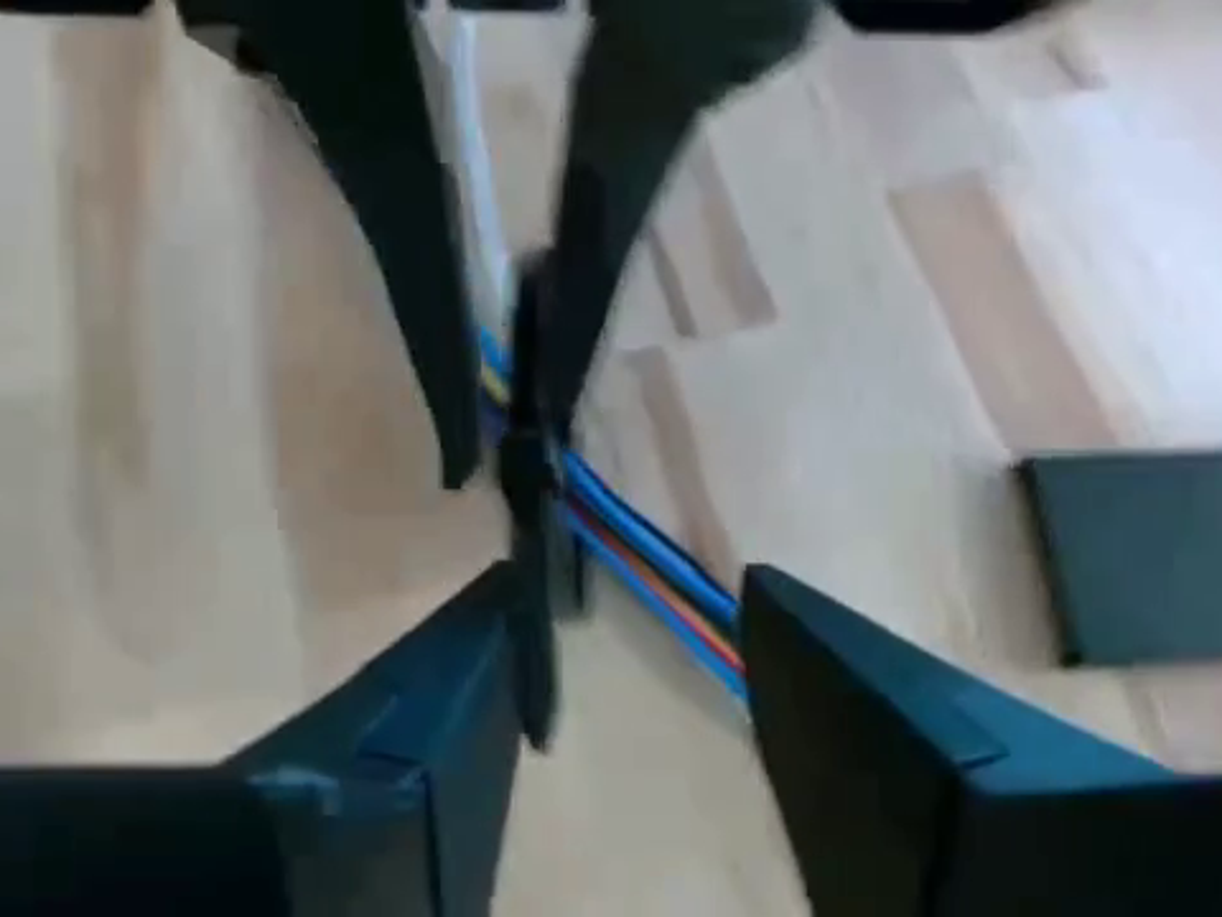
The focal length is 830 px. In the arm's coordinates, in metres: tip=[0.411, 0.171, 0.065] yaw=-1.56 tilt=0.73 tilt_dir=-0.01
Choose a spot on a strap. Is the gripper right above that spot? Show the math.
Strap: at (533, 485)
Where the gripper would land: (605, 674)
Gap right in the picture ≈ -0.016 m
Gap up in the picture ≈ 0.021 m
Picture right, in the arm's axes = (cos(yaw), sin(yaw)) = (cos(-1.56), sin(-1.56)) = (0.011, -1.000)
Picture up, in the arm's axes = (-sin(yaw), cos(yaw)) = (1.000, 0.011)
Move = gap right · picture right + gap up · picture up = -0.016 · (0.011, -1.000) + 0.021 · (1.000, 0.011) = (0.021, 0.016) m
New position = tip + move = (0.411, 0.171) + (0.021, 0.016) = (0.432, 0.187) m
Distance to move = √(0.021² + 0.016²) = 0.026 m
Lined up (within 0.02 m)? 0.026 ≥ 0.02, so no
